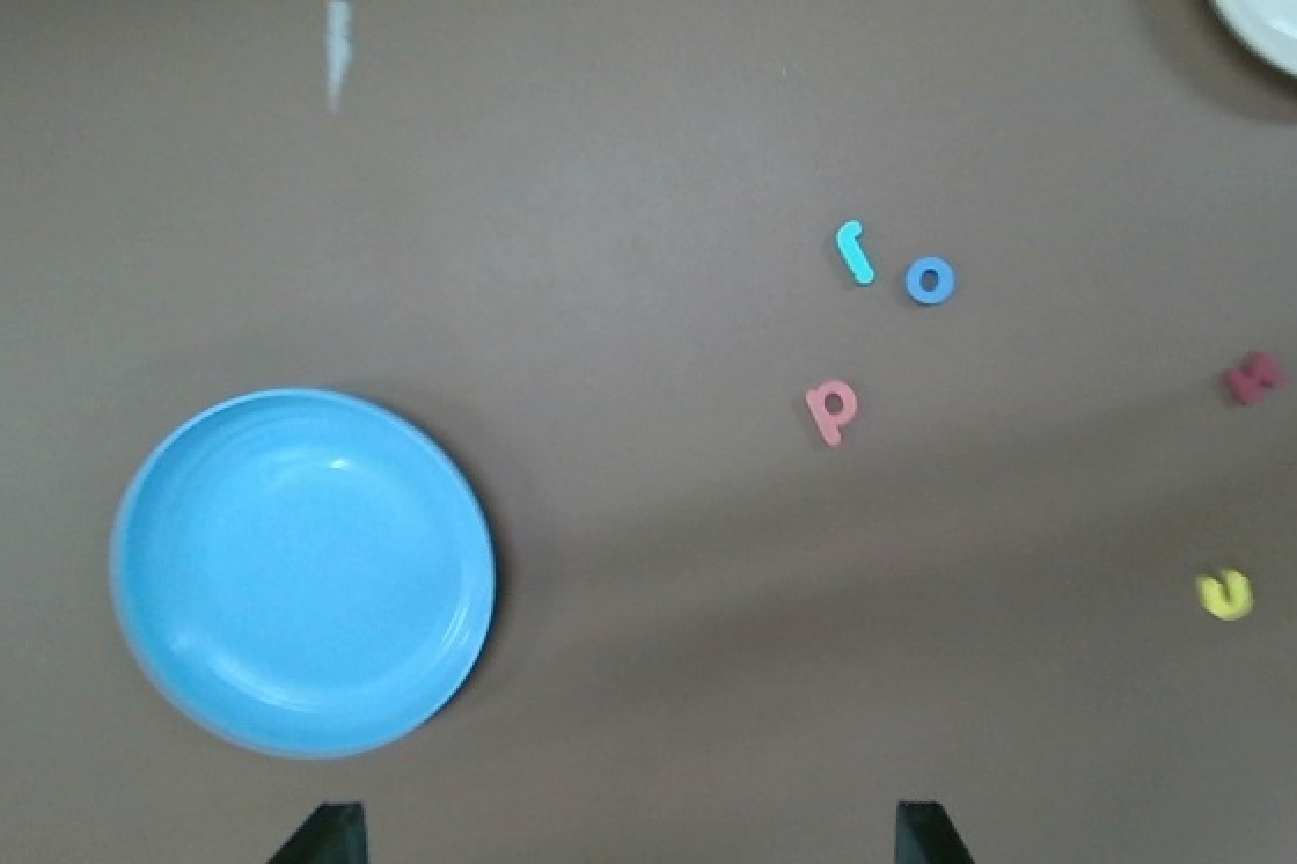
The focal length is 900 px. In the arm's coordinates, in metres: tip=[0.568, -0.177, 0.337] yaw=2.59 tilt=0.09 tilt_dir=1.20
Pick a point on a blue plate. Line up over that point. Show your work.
Blue plate: at (304, 582)
Where the gripper would land: (661, 490)
Error right in the image ≈ -0.197 m
Error up in the image ≈ -0.045 m
Image right, in the arm's axes = (cos(yaw), sin(yaw)) = (cos(2.59), sin(2.59)) = (-0.852, 0.524)
Image up, in the arm's axes = (-sin(yaw), cos(yaw)) = (-0.524, -0.852)
Move = error right · image right + error up · image up = -0.197 · (-0.852, 0.524) + (-0.045) · (-0.524, -0.852) = (0.191, -0.065) m
Goal = tip + move = (0.568, -0.177) + (0.191, -0.065) = (0.759, -0.242) m
Length of the move = √(0.191² + (-0.065)²) = 0.202 m
Already lined up (within 0.02 m)? 0.202 ≥ 0.02, so no
